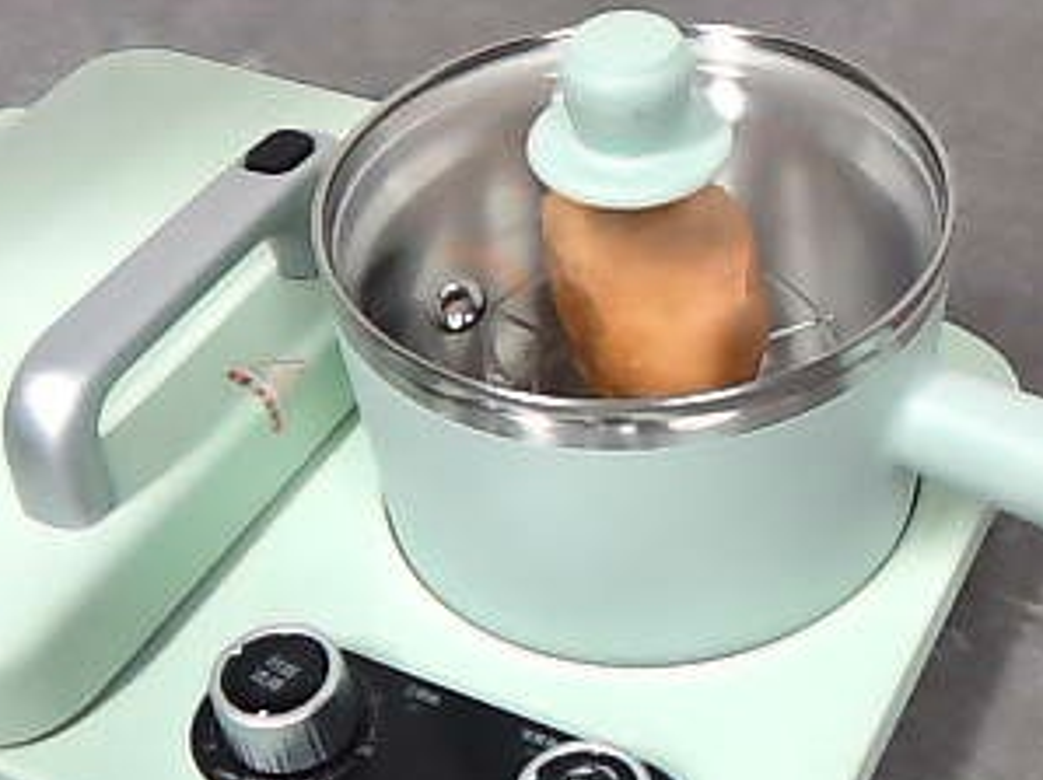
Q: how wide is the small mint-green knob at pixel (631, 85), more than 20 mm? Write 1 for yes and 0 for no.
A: 1
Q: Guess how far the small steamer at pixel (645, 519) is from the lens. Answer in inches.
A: I'd say 14.3 in.
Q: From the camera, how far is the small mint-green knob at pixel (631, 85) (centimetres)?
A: Approximately 35.4 cm.
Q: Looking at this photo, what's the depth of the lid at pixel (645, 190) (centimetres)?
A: Approximately 36.3 cm.
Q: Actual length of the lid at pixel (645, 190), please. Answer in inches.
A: I'd say 6.1 in.
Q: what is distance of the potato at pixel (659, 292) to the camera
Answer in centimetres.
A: It's about 38.2 cm away.
